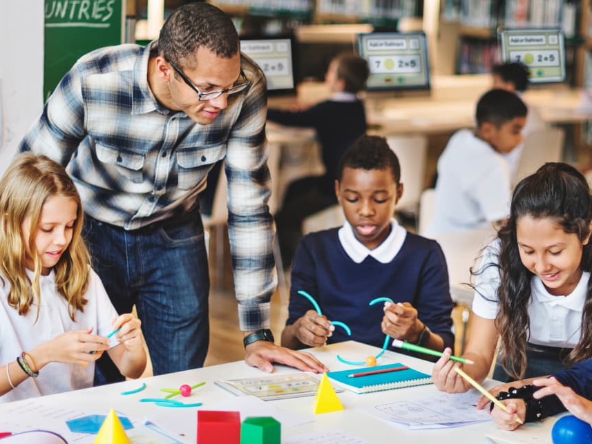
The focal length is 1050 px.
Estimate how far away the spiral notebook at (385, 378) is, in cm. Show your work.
Edge pixels: (338, 384), (428, 374)
Actual size parallel to the image plane ≈ 18.6 cm
Size in the image = √((428 - 338)² + (384 - 374)²) = 91 px
Depth = focal length · actual size / size in the image = 1050 · 18.6 / 91 = 214.6 cm
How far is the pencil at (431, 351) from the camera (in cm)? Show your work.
Edge pixels: (392, 342), (471, 362)
Actual size parallel to the image plane ≈ 16.1 cm
Size in the image = √((471 - 392)² + (362 - 342)²) = 81 px
Depth = focal length · actual size / size in the image = 1050 · 16.1 / 81 = 208.7 cm
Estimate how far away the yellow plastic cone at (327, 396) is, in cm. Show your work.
Edge pixels: (325, 373), (325, 413)
Actual size parallel to the image plane ≈ 7.6 cm
Size in the image = 413 - 373 = 40 px
Depth = focal length · actual size / size in the image = 1050 · 7.6 / 40 = 199.5 cm
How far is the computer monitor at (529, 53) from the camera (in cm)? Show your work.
Edge pixels: (501, 56), (565, 55)
Actual size parallel to the image plane ≈ 33.3 cm
Size in the image = √((565 - 501)² + (56 - 55)²) = 64 px
Depth = focal length · actual size / size in the image = 1050 · 33.3 / 64 = 546.3 cm
